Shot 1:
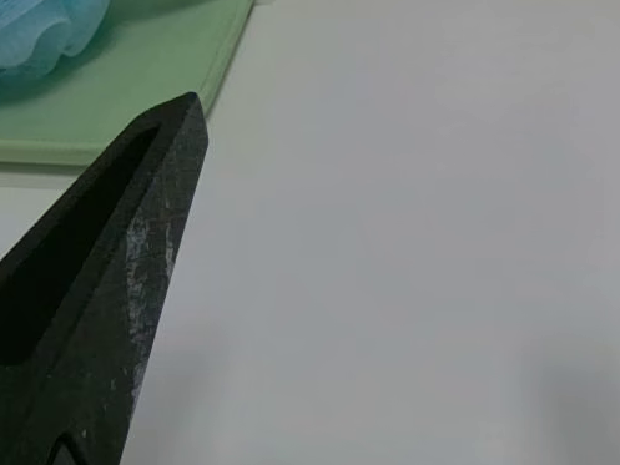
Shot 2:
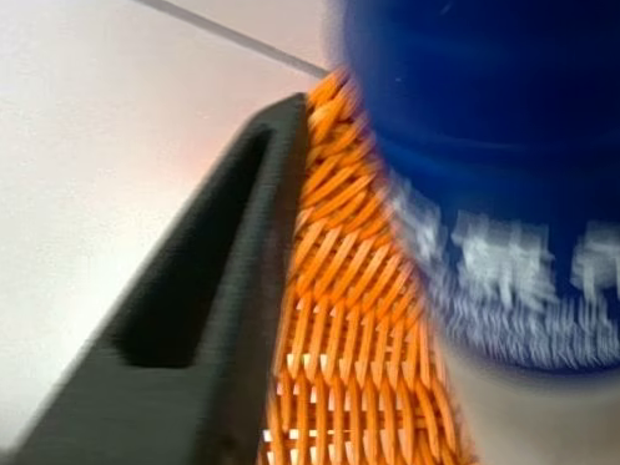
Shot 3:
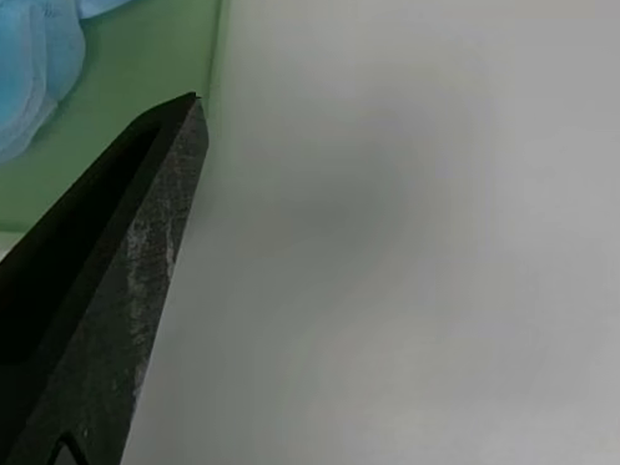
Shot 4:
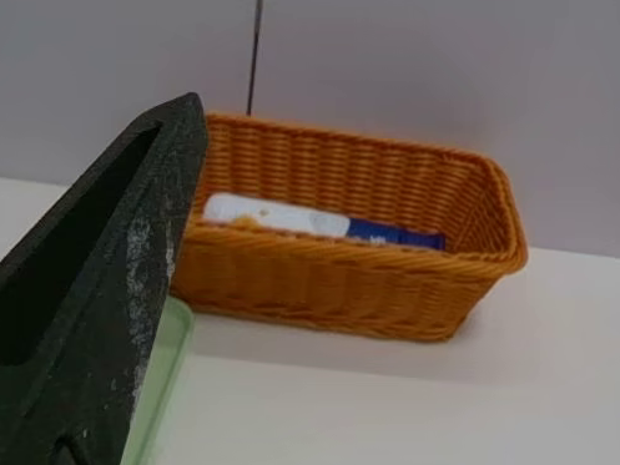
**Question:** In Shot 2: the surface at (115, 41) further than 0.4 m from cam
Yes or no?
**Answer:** No

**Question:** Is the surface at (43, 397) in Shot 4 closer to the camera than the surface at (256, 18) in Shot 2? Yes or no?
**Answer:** Yes

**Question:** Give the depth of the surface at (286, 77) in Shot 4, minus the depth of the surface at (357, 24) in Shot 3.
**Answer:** 0.338 m

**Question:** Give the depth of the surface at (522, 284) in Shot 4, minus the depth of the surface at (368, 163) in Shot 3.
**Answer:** 0.339 m

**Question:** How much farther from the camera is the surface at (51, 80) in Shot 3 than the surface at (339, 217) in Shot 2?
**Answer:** 0.061 m

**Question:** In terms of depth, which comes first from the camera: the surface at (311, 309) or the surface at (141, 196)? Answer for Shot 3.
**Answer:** The surface at (141, 196)

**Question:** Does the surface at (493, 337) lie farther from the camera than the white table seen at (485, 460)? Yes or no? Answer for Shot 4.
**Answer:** Yes

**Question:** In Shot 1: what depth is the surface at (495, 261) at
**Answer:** ~0.233 m

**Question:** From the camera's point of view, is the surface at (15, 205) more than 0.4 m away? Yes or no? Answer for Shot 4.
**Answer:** Yes

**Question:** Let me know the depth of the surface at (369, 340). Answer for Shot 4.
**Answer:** ~0.576 m

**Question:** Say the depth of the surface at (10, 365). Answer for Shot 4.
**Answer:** ~0.084 m

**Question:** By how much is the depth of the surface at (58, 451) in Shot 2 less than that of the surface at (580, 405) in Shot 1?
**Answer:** 0.120 m

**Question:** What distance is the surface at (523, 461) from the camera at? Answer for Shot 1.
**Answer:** ~0.192 m

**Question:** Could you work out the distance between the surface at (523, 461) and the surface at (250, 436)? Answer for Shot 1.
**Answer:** ~0.066 m

